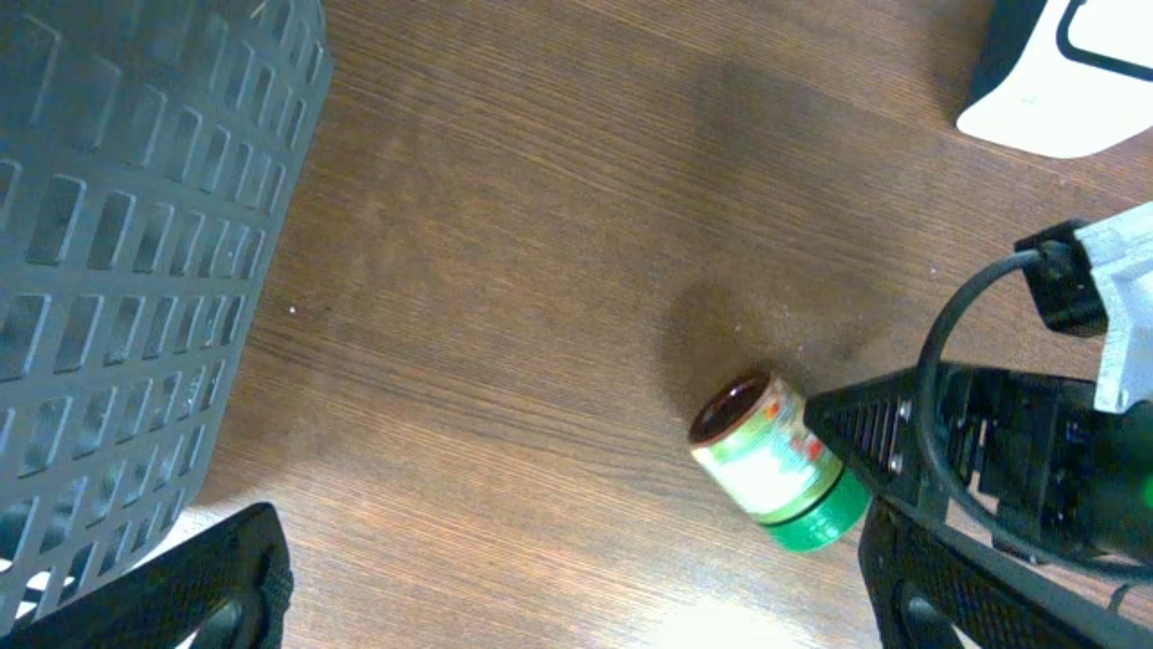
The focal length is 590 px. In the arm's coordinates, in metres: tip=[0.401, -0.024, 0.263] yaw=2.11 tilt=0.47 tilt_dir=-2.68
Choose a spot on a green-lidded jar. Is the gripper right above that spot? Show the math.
Green-lidded jar: pixel (759, 451)
Where the gripper would land: (560, 385)
Error right in the picture ≈ 0.103 m
Error up in the picture ≈ -0.028 m
Picture right, in the arm's axes = (cos(yaw), sin(yaw)) = (cos(2.11), sin(2.11)) = (-0.513, 0.858)
Picture up, in the arm's axes = (-sin(yaw), cos(yaw)) = (-0.858, -0.513)
Move = error right × picture right + error up × picture up = 0.103 × (-0.513, 0.858) + (-0.028) × (-0.858, -0.513) = (-0.029, 0.103) m
Target = tip + move = (0.401, -0.024) + (-0.029, 0.103) = (0.372, 0.079) m
Length of the move = √((-0.029)² + 0.103²) = 0.107 m
Lined up (within 0.02 m)? 0.107 ≥ 0.02, so no
